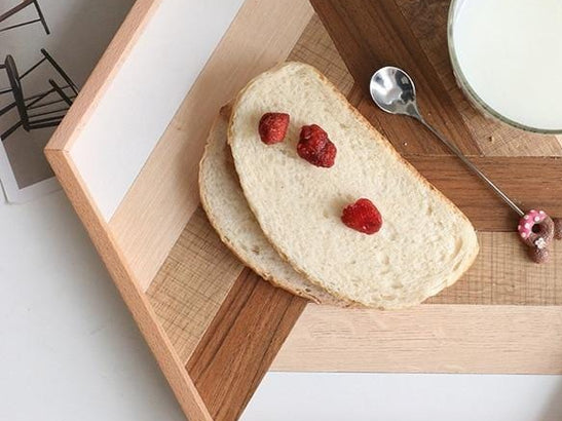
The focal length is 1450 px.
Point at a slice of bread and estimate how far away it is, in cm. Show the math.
Location: (325, 192)
Opposite edges: (240, 93), (438, 291)
Size in pixels = √((438 - 240)² + (291 - 93)²) = 280 px
True size ≈ 13.4 cm
Distance = focal length · true size / size in pixels = 1450 · 13.4 / 280 = 69.4 cm
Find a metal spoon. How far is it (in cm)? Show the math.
Location: (406, 104)
Opposite edges: (375, 73), (523, 215)
Size in pixels = √((523 - 375)² + (215 - 73)²) = 205 px
True size ≈ 9.9 cm
Distance = focal length · true size / size in pixels = 1450 · 9.9 / 205 = 70.0 cm
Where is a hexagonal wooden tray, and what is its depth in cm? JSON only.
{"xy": [356, 27], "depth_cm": 70.9}
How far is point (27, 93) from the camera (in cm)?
72.7
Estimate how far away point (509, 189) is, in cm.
70.7
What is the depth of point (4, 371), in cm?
72.7
